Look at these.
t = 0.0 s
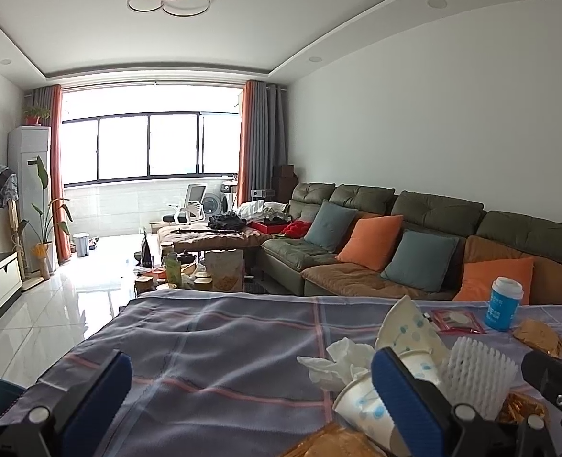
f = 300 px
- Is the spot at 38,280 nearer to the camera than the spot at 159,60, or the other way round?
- The spot at 38,280.
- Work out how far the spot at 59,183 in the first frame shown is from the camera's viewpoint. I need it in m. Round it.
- About 2.8 m.
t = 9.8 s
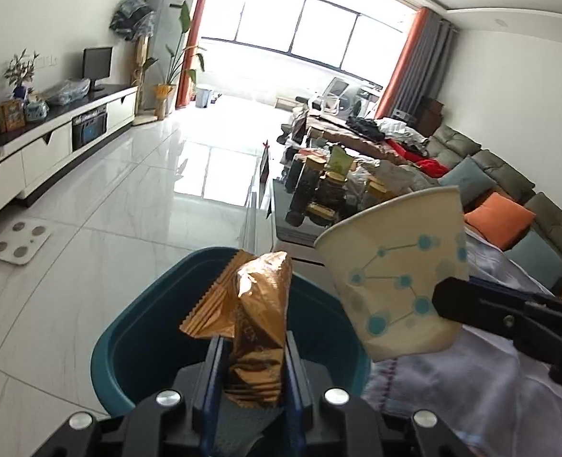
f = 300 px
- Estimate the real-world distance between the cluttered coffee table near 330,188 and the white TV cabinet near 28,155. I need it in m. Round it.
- About 1.5 m.
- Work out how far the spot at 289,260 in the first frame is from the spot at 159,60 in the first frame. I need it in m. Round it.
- About 2.7 m.
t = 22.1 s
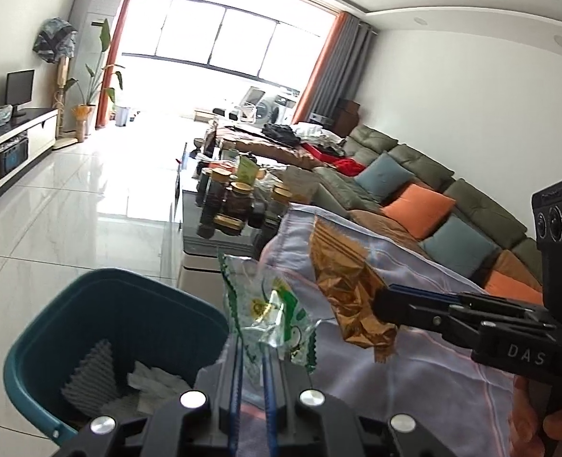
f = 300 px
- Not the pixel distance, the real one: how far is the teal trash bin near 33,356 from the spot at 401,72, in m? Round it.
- About 3.7 m.
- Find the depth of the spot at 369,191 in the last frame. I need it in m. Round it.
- About 2.3 m.
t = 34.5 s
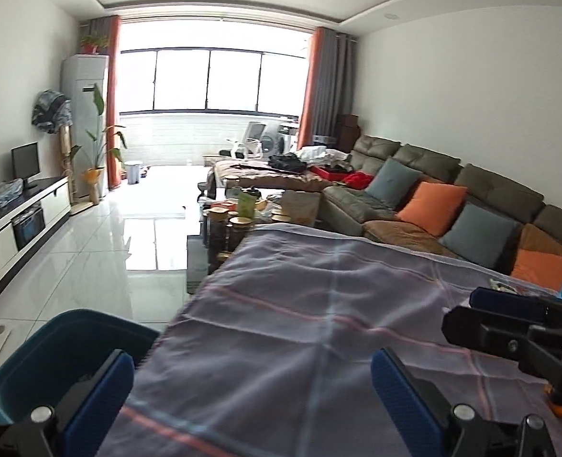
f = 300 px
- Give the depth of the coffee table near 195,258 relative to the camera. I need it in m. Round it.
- About 1.1 m.
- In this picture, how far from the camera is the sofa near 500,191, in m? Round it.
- About 1.5 m.
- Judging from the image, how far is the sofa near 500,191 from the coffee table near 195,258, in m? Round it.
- About 1.8 m.
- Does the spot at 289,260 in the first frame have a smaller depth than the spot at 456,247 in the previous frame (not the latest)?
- No.
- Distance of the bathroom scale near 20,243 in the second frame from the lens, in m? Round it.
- About 0.9 m.
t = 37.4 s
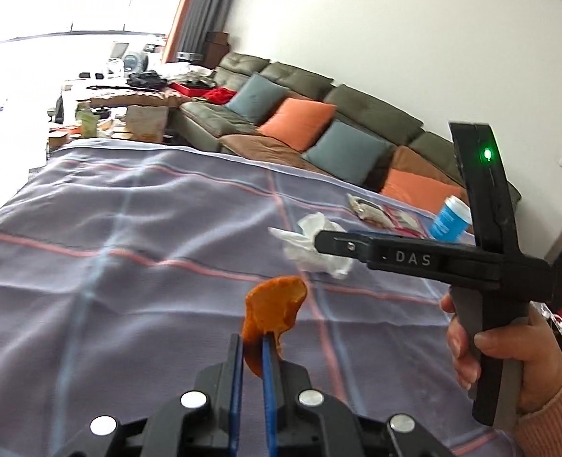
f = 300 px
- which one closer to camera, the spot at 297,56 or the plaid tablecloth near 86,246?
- The plaid tablecloth near 86,246.
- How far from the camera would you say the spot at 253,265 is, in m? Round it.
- About 0.2 m.
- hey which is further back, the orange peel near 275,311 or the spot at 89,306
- The spot at 89,306.
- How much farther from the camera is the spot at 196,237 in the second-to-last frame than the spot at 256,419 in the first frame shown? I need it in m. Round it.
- 1.1 m.
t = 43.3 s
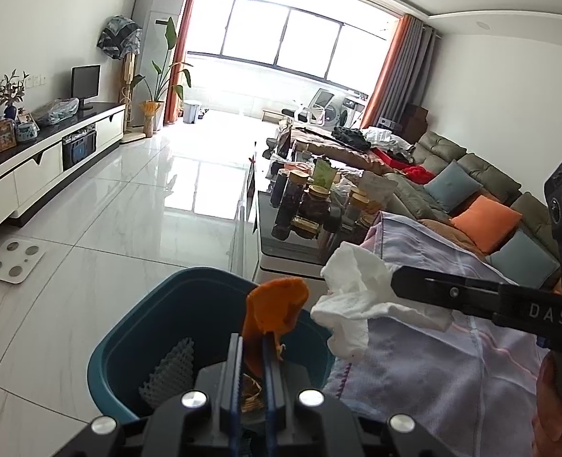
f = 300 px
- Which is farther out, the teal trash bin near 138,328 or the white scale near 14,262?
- The white scale.
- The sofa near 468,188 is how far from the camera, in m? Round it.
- About 1.9 m.
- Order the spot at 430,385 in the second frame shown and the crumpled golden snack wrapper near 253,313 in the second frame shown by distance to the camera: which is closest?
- The crumpled golden snack wrapper near 253,313 in the second frame shown.
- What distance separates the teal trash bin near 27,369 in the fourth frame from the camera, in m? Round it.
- About 0.2 m.
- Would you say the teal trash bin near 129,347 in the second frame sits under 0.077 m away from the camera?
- No.
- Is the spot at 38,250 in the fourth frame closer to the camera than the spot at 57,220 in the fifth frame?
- No.
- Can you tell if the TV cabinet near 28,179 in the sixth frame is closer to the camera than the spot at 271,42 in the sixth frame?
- Yes.
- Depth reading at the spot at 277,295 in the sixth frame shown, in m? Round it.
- About 0.1 m.
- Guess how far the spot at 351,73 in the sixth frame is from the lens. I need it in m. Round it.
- About 4.4 m.
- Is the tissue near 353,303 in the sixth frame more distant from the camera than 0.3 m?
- No.
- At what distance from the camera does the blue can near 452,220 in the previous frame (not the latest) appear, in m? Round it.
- About 0.4 m.
